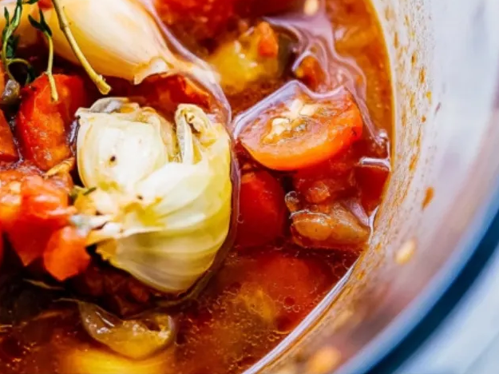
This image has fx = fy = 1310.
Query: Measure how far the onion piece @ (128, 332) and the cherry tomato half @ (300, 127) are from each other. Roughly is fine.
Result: ~5 cm.
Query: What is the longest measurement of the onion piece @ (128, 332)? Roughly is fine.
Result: ~2 cm.
